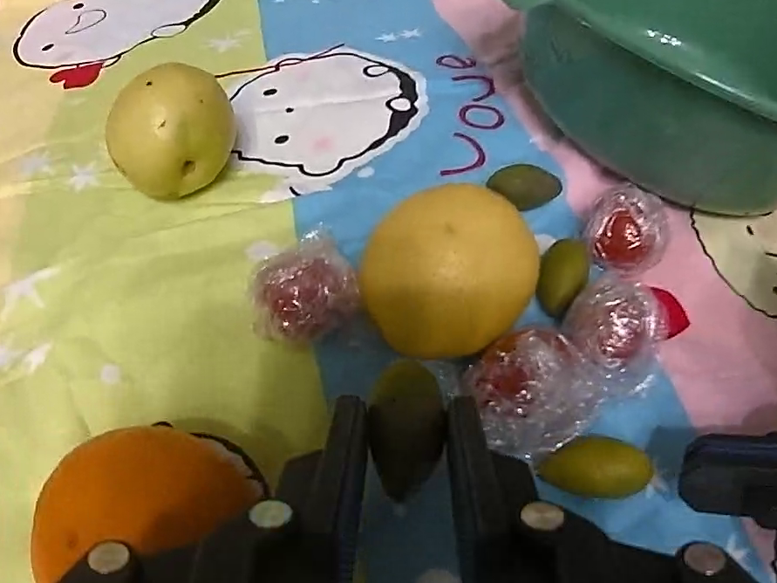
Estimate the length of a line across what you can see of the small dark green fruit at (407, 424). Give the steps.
True span ≈ 3.2 cm
Edges: (407, 360), (407, 496)
Span in pixels = 496 - 360 = 136 px
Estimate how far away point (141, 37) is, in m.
0.294
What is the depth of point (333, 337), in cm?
17.4
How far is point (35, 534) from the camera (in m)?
0.090
